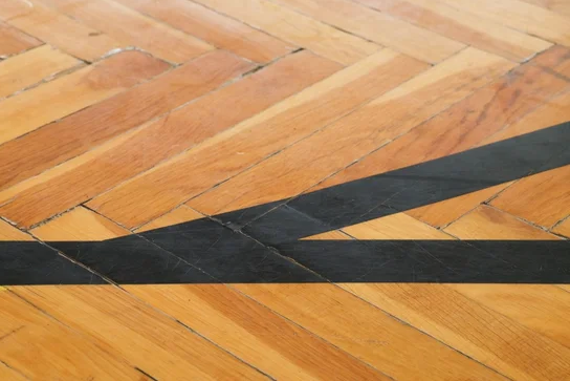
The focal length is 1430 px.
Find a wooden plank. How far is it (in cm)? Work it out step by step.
Pixel: (161, 140)
Opposite edges: (1, 215), (337, 64)
Span in the image = √((337 - 1)² + (215 - 64)²) = 368 px
Physical span ≈ 26.0 cm
Depth = focal length × physical span / span in the image = 1430 × 26.0 / 368 = 101.0 cm
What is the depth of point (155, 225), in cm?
92.8
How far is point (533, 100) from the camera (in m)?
1.075
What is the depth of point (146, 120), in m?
1.032
